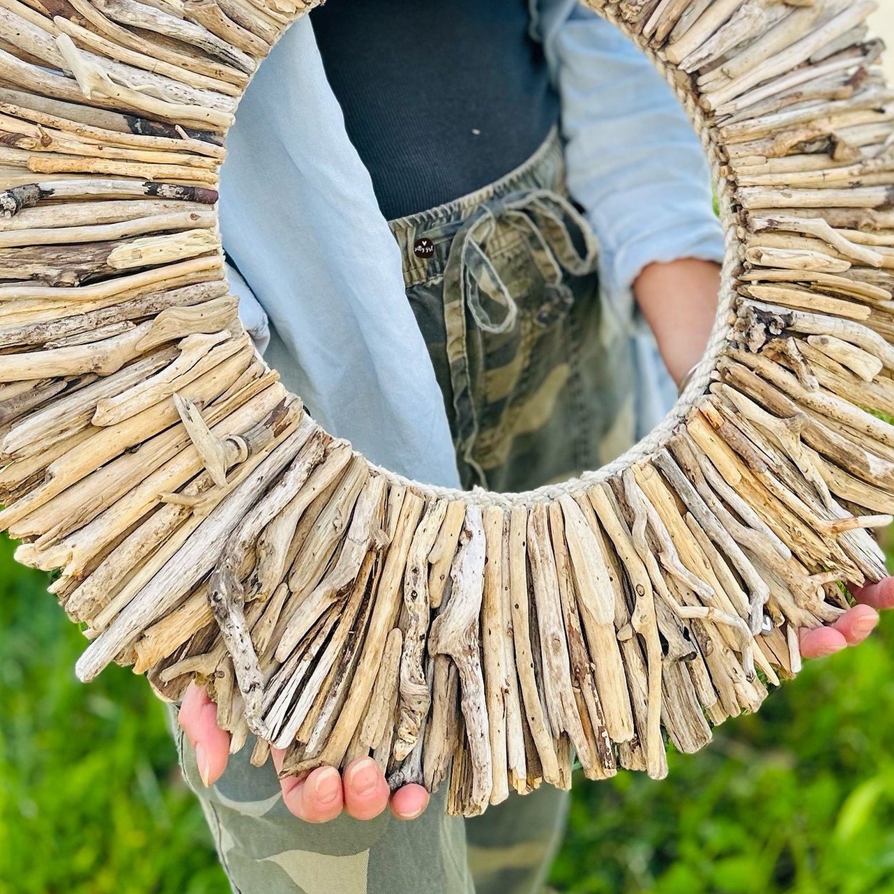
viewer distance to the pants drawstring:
919 millimeters
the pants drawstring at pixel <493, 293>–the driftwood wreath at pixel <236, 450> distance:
179 millimeters
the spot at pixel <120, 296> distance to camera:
789 millimeters
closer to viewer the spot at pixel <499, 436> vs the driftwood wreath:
The driftwood wreath
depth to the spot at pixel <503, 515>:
823 millimeters
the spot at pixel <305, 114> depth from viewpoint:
835 millimeters
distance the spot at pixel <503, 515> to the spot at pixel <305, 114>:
195 millimeters
